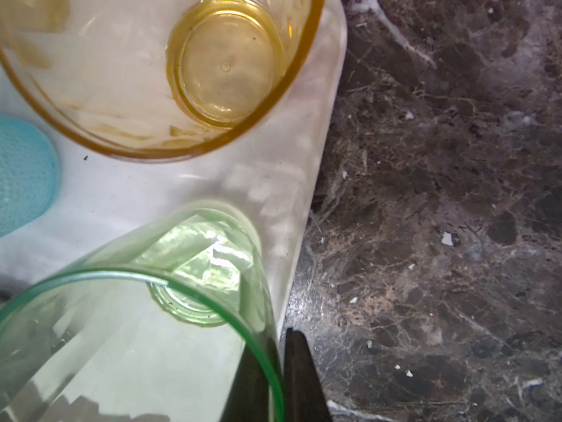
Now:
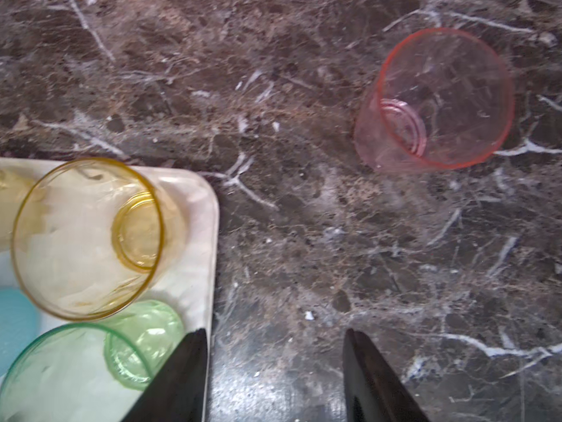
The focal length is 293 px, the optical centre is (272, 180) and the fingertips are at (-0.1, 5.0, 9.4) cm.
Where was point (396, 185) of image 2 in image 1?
out of view
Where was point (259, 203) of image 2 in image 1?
[405, 50]
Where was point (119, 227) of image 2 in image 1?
[179, 50]
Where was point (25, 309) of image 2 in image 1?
[38, 148]
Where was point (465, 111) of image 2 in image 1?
out of view
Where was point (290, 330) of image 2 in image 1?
[414, 254]
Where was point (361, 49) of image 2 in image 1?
out of view
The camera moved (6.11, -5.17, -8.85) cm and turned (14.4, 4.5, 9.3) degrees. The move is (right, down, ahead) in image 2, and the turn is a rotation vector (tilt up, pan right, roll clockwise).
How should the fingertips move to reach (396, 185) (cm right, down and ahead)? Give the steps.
In image 1: out of view, so can't triangulate
Depth ≈ 26.3 cm
Right of the camera = (x - centre x) * depth / focal length = (396 - 272) * 26.3 / 293 = 11.1 cm
Down from the camera = (y - centre y) * depth / focal length = (185 - 180) * 26.3 / 293 = 0.4 cm
From the fingertips = (right, down, depth) - fingertips = (11.1, 0.4, 26.3) - (-0.1, 5.0, 9.4) = (11.2, -4.6, 16.9) cm
Would the fingertips close on that exact spot? no
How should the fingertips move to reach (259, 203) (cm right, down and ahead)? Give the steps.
In image 1: (405, 50)
Lens distortion: small
Without the rotation = (405, 50) rotated by (-14.4, -4.5, -9.3) degrees = (354, 117)
Parallax in x = 354 - 259 = 95 px
Pixels from centre = 354 - 272 = 82 px
Depth = (focal length * move right - pixels from centre * move ahead) / parallax = (293 * 6.11 - 82 * (-8.85)) / 95 = (1790.23 - (-725.7)) / 95 = 2515.93 / 95 = 26.5 cm
Right of the camera = (x - centre x) * depth / focal length = (259 - 272) * 26.5 / 293 = -1.2 cm
Down from the camera = (y - centre y) * depth / focal length = (203 - 180) * 26.5 / 293 = 2.1 cm
From the fingertips = (right, down, depth) - fingertips = (-1.2, 2.1, 26.5) - (-0.1, 5.0, 9.4) = (-1.1, -2.9, 17.1) cm
Would the fingertips close on that exact spot? no
